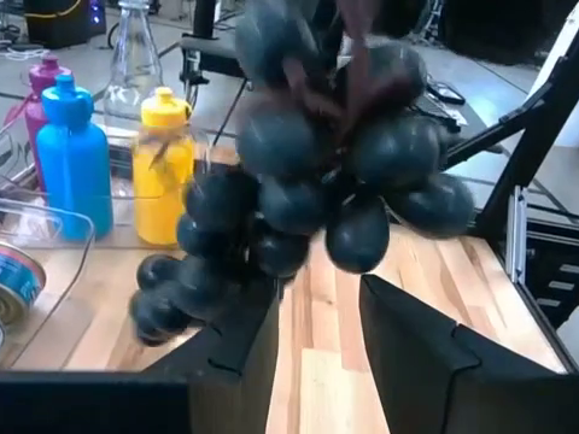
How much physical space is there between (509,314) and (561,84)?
319 mm

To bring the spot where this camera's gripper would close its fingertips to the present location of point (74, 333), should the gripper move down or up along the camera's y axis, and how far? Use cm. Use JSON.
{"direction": "down", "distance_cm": 9.6}

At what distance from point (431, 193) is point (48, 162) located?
0.453 meters

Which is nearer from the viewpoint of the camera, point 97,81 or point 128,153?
point 128,153

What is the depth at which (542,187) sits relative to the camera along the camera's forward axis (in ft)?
10.249

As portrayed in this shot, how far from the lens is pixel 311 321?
453mm

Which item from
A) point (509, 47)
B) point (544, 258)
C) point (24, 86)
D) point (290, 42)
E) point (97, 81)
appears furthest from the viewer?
point (97, 81)

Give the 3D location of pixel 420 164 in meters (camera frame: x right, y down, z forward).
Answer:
(0.030, -0.012, 0.091)

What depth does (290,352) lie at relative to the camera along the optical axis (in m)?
0.411

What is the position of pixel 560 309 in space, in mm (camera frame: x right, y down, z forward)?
(508, 173, 729)

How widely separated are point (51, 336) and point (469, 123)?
0.974 m

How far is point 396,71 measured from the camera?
91 mm

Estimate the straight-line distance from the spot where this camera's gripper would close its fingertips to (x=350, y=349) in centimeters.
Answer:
34.9

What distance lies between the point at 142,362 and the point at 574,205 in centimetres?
343.8

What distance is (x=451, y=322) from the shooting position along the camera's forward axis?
0.076m

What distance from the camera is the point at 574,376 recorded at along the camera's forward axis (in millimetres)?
39

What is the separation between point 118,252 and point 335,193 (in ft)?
1.495

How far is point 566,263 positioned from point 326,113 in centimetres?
76.3

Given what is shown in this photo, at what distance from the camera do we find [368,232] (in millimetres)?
98

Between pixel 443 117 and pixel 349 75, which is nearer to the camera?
pixel 349 75

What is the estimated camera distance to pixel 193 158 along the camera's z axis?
47.1 cm

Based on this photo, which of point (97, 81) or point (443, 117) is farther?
point (97, 81)

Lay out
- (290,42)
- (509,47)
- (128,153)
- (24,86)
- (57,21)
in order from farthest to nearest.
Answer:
(57,21), (24,86), (128,153), (509,47), (290,42)

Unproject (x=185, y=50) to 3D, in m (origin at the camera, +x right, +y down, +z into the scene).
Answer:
(-0.241, -0.385, 0.899)

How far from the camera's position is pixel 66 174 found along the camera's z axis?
1.412 ft

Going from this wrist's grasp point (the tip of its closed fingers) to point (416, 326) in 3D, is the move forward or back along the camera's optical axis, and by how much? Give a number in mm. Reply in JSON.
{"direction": "back", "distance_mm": 35}

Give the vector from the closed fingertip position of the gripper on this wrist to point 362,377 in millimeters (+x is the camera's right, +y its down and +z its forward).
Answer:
(66, 146, 292)
